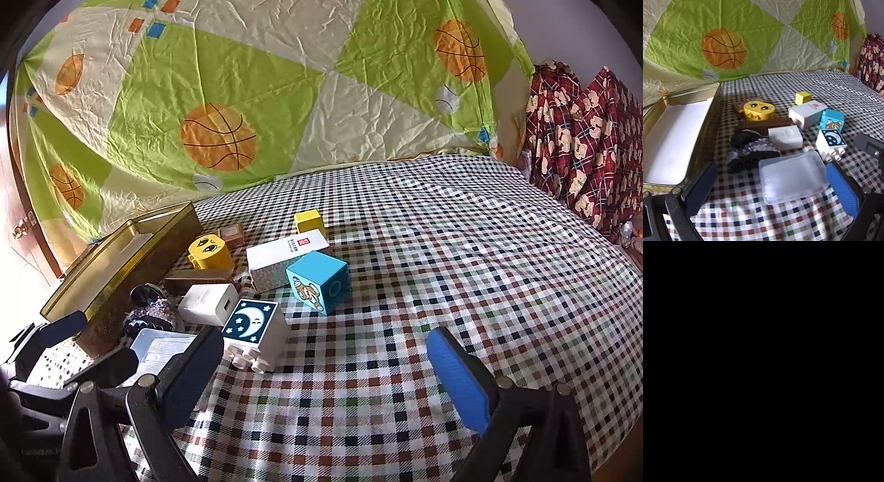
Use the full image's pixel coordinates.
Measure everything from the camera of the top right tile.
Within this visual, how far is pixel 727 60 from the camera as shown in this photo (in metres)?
0.410

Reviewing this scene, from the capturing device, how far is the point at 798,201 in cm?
12.7

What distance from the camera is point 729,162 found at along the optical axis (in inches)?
6.00

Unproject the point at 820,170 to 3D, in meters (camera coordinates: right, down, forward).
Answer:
(0.070, 0.061, 0.140)

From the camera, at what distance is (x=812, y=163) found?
14.8 centimetres

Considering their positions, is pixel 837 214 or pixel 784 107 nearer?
pixel 837 214

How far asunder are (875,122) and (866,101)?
12.6cm

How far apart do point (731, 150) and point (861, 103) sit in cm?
38.5

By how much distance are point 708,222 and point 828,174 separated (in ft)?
0.462

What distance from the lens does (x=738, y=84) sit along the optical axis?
0.437 m

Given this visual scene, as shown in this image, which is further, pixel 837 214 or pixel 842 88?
pixel 842 88

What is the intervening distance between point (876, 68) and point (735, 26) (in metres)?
0.804

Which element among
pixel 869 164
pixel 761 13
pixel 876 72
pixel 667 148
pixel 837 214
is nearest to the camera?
pixel 837 214

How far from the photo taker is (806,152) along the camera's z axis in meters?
0.186

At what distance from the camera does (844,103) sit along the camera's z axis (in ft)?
1.009

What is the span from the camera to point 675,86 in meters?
0.410

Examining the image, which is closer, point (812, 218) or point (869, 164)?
point (812, 218)

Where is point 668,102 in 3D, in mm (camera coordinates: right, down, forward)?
(-298, -59, 325)

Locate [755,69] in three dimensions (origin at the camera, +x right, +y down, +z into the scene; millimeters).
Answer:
(-34, -195, 474)

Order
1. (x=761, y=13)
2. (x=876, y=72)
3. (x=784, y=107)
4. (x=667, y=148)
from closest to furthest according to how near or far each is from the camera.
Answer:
(x=667, y=148) < (x=784, y=107) < (x=761, y=13) < (x=876, y=72)

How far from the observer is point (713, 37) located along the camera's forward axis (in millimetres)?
345

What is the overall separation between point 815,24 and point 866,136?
53.6 centimetres

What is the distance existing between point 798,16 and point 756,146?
51.1 centimetres
